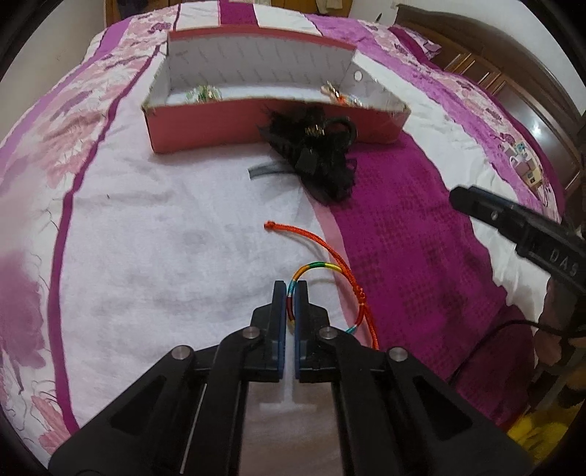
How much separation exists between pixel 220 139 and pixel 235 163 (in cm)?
2.9

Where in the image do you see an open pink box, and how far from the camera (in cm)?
[205, 128], 15.7 cm

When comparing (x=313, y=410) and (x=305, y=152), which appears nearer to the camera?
(x=313, y=410)

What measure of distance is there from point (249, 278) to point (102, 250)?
0.105 meters

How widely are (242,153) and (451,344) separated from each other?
23.2cm

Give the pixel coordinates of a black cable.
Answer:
[519,322]

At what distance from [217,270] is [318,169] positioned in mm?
95

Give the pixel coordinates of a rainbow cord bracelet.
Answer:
(317, 265)

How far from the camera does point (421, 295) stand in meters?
0.141

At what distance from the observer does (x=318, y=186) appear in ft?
0.546

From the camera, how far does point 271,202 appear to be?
0.511 feet

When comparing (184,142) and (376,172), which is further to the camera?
(376,172)

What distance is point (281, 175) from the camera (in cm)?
17.1

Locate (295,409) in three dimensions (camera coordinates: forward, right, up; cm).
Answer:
(9.6, 0.3, -9.6)

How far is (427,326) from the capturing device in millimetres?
130

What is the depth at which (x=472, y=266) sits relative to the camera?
0.539 ft

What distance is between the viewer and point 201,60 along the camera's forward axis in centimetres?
21.5

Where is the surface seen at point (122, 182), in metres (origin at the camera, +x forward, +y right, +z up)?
(0.141, -0.134, 0.041)

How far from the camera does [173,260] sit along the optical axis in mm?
123

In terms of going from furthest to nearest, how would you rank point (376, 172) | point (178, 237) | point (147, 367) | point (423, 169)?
1. point (423, 169)
2. point (376, 172)
3. point (178, 237)
4. point (147, 367)

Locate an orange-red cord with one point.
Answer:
[322, 243]
